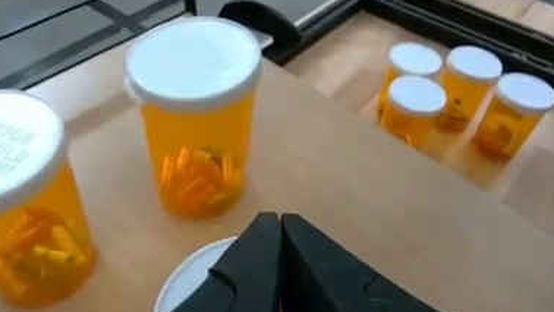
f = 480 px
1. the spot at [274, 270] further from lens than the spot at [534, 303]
No
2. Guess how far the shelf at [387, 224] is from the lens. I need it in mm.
Approx. 198 millimetres
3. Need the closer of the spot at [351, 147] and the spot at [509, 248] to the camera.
The spot at [509, 248]
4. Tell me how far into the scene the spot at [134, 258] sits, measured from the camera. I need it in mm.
Approx. 178 millimetres
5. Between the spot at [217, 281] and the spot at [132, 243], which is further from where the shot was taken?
The spot at [132, 243]
